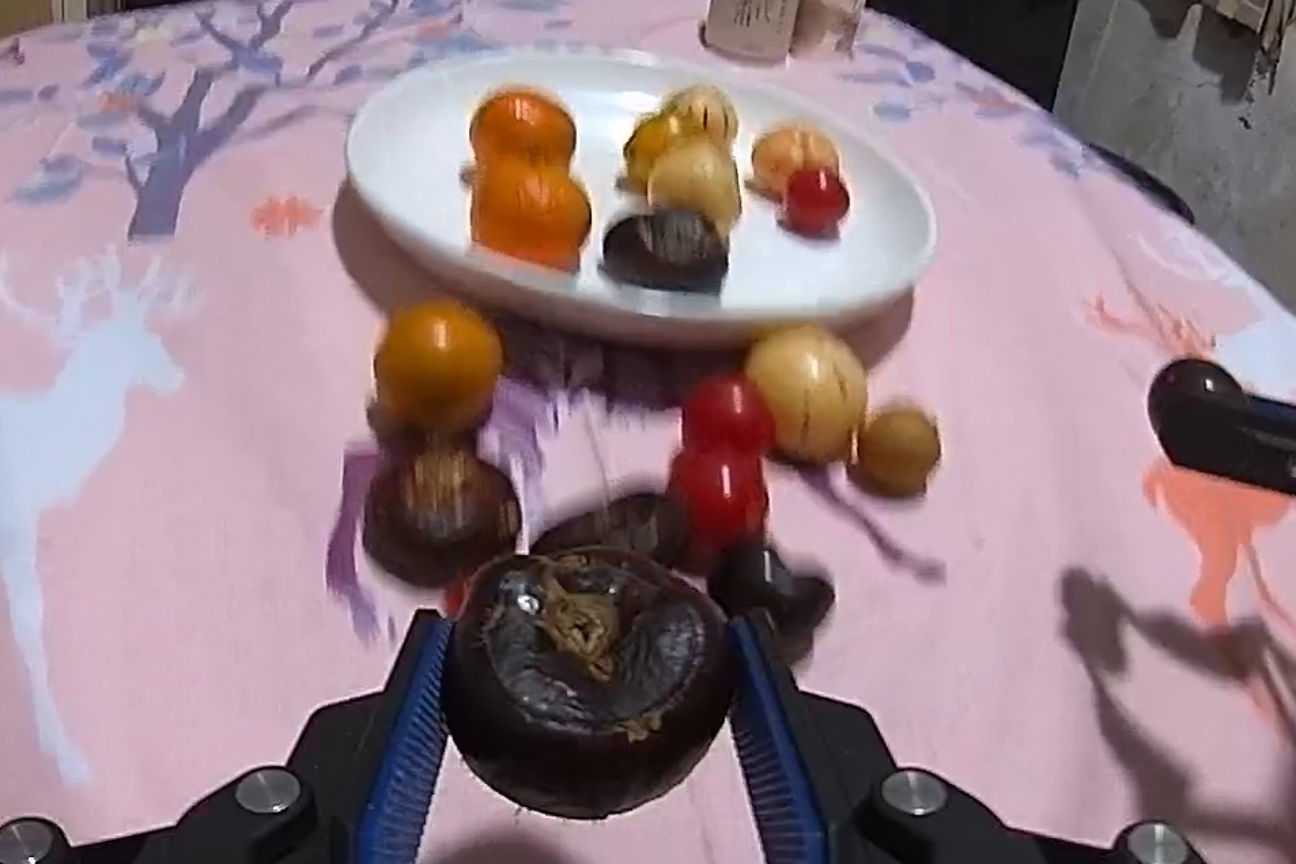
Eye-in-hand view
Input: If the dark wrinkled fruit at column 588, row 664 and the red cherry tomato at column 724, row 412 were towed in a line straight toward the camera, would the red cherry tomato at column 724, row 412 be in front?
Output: No
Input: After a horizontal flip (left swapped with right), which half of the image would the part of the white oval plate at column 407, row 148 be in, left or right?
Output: Right
